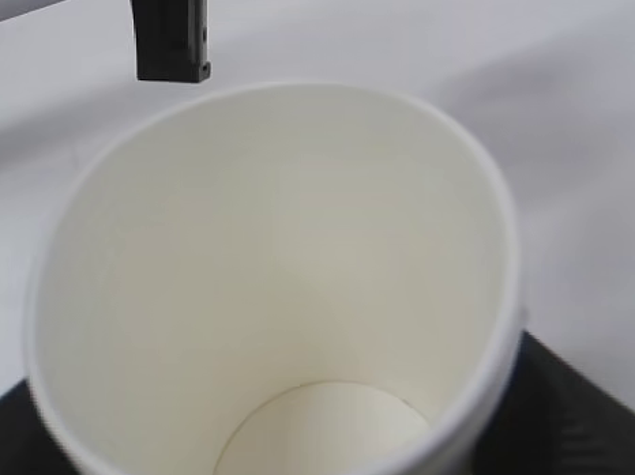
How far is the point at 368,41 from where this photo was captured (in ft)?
1.455

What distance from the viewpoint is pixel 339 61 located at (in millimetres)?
428

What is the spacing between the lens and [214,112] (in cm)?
12.2

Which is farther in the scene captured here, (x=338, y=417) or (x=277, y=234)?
(x=338, y=417)

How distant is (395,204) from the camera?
5.13 inches

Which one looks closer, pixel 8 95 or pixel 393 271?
pixel 393 271

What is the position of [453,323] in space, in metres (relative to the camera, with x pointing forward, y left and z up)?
(0.134, -0.027, -0.017)

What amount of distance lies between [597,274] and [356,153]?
15.3 centimetres

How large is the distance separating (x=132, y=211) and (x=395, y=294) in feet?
0.199

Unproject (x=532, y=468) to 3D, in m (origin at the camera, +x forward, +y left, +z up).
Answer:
(0.091, -0.028, -0.031)

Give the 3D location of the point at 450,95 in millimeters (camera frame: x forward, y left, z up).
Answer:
(365, -73, 78)

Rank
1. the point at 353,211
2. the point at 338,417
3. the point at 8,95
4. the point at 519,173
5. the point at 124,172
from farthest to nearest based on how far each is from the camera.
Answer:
the point at 8,95
the point at 519,173
the point at 338,417
the point at 353,211
the point at 124,172

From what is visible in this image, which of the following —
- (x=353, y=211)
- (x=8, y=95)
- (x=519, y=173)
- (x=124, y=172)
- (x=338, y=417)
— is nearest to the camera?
(x=124, y=172)

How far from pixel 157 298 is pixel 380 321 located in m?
0.054

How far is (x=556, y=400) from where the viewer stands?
8.8 centimetres

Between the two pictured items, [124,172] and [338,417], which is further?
[338,417]

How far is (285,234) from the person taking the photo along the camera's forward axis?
0.472 feet

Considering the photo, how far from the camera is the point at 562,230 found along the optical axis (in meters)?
0.266

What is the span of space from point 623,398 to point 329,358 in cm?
9.6

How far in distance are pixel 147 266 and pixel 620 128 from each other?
257mm

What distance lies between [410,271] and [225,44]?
15.58 inches

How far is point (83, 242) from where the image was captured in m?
0.107

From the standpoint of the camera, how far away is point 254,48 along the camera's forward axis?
475mm
